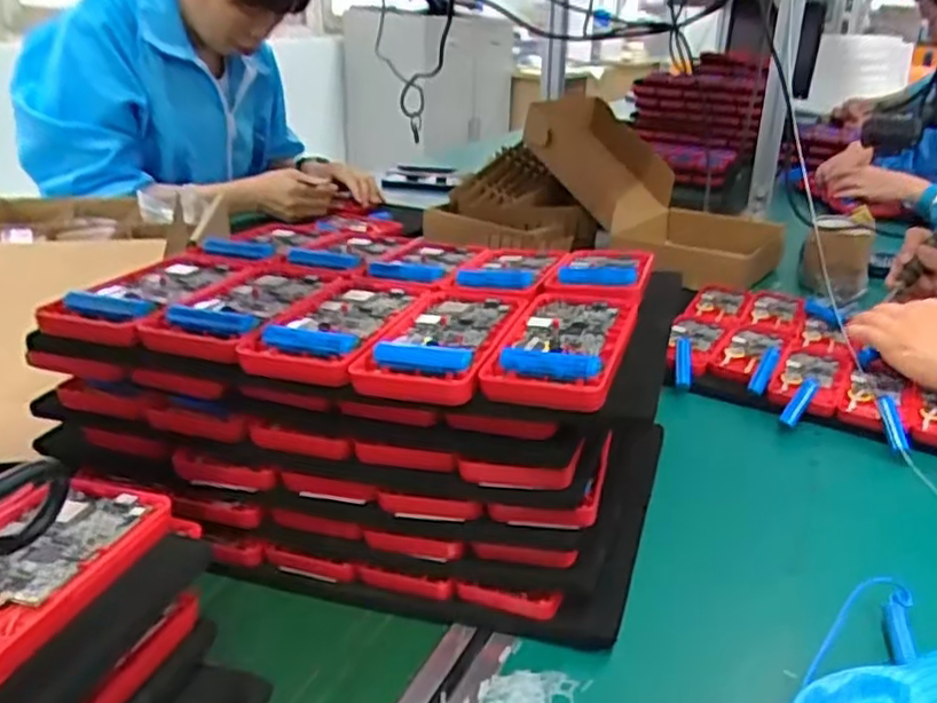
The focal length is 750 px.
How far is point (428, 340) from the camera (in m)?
0.41
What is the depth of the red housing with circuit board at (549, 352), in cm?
41.0
